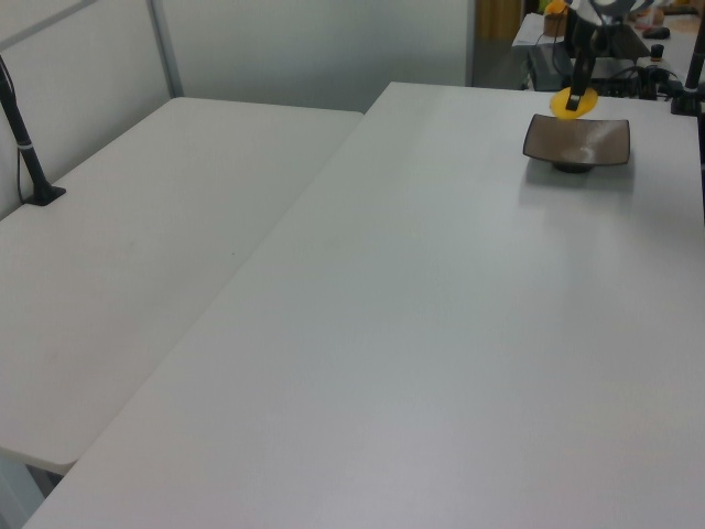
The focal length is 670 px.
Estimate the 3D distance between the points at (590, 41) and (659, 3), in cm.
15.3
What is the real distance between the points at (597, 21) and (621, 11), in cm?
14.2
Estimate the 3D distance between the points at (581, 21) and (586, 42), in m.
0.043
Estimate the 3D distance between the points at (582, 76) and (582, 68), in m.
0.015
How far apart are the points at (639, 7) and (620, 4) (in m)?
0.043
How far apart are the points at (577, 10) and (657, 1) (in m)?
0.173
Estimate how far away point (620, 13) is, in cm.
109.5
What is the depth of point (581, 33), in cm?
126.6
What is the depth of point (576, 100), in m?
1.335
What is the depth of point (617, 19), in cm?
122.2
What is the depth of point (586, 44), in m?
1.267
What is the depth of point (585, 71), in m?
1.268
